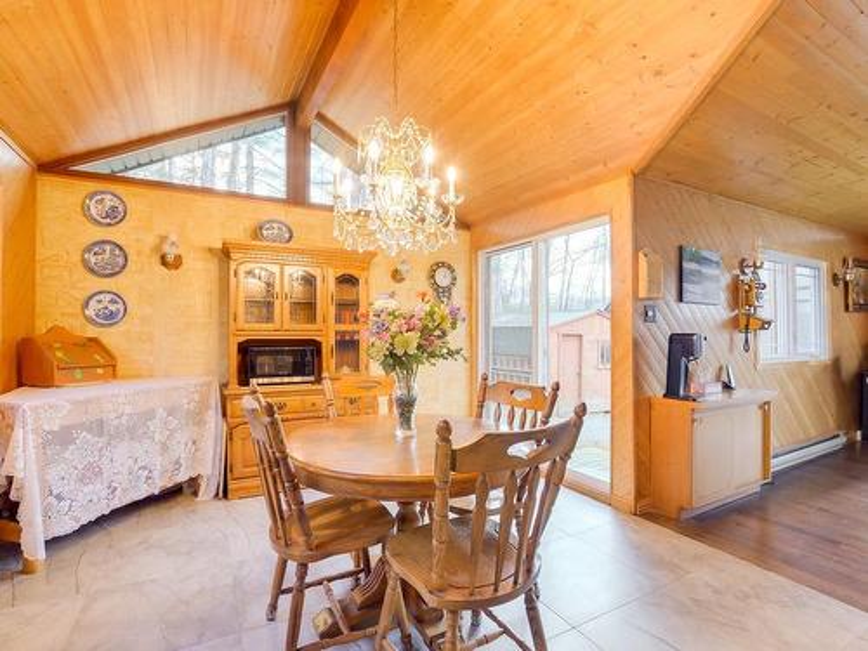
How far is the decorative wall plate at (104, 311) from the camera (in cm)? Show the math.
Edge pixels: (82, 309), (127, 309)
Physical size ≈ 35.2 cm
Size in the image = 127 - 82 = 45 px
Focal length ≈ 440 px
Depth = focal length * physical size / size in the image = 440 * 35.2 / 45 = 344.2 cm
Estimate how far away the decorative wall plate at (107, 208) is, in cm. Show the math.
Edge pixels: (82, 208), (127, 208)
Physical size ≈ 35.1 cm
Size in the image = 127 - 82 = 45 px
Depth = focal length * physical size / size in the image = 440 * 35.1 / 45 = 343.2 cm
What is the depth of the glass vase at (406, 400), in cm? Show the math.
Edge pixels: (405, 370), (405, 436)
Physical size ≈ 31.1 cm
Size in the image = 436 - 370 = 66 px
Depth = focal length * physical size / size in the image = 440 * 31.1 / 66 = 207.3 cm
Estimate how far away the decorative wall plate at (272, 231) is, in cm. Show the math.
Edge pixels: (256, 230), (293, 232)
Physical size ≈ 34.0 cm
Size in the image = sqrt((293 - 256)^2 + (232 - 230)^2) = 37 px
Depth = focal length * physical size / size in the image = 440 * 34.0 / 37 = 404.3 cm
